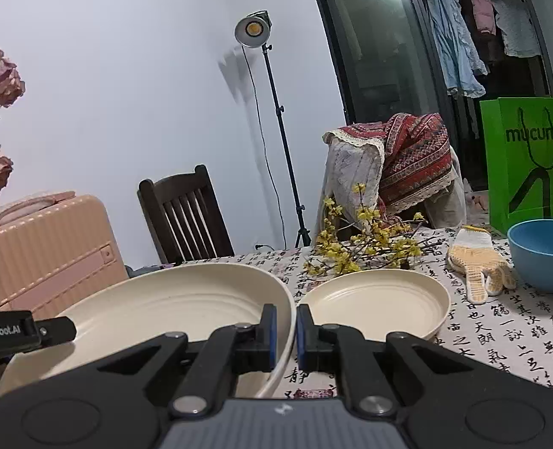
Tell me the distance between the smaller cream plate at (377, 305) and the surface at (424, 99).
Around 190cm

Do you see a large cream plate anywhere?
Yep

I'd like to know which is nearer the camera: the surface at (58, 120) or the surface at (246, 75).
The surface at (58, 120)

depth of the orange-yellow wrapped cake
There isn't an orange-yellow wrapped cake in this view.

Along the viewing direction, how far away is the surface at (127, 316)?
Around 21cm

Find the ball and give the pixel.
I don't see a ball.

